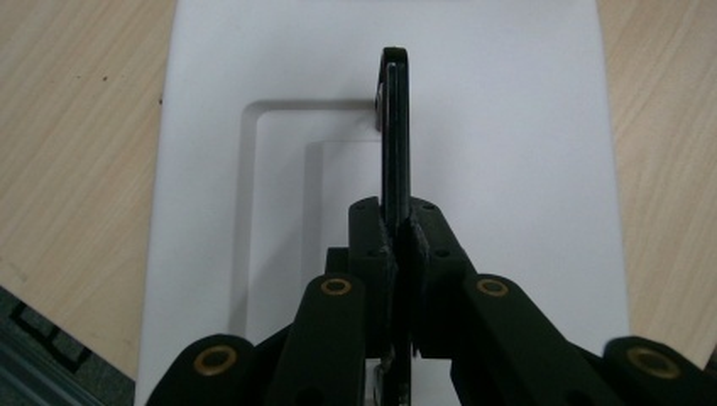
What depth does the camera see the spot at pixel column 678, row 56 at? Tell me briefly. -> The camera is 18.4 centimeters from the spot at pixel column 678, row 56.
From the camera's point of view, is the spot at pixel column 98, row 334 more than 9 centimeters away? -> Yes.
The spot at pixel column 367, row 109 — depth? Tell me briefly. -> 16.2 centimeters from the camera.
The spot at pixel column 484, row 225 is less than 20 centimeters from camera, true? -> Yes.
